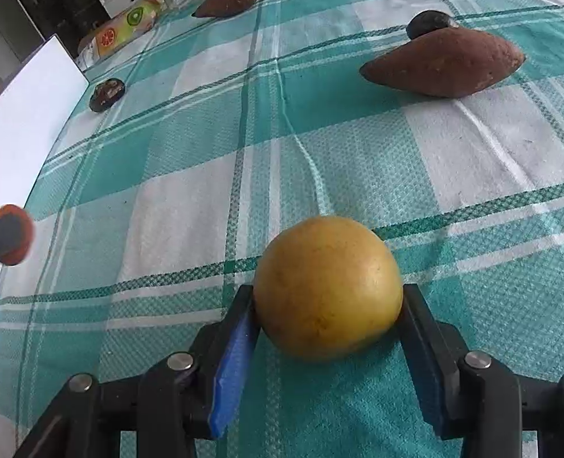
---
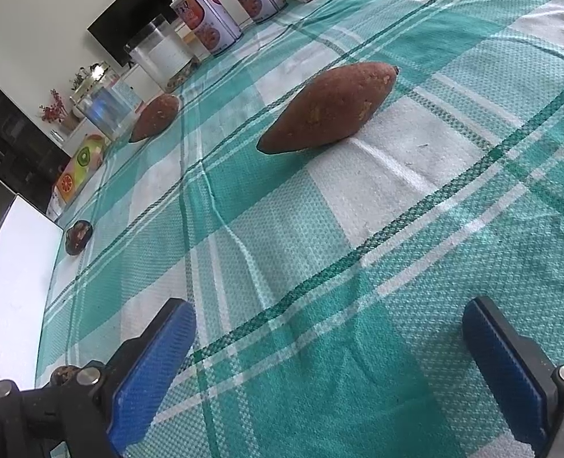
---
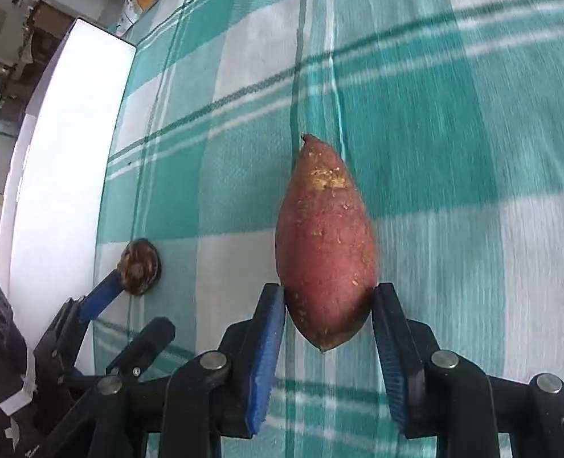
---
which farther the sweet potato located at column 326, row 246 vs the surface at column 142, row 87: The surface at column 142, row 87
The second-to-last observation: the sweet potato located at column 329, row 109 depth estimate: 18.5 cm
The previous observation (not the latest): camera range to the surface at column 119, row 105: 51.7 cm
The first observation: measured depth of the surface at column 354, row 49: 22.8 cm
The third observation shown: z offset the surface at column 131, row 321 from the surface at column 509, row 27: 15.8 cm
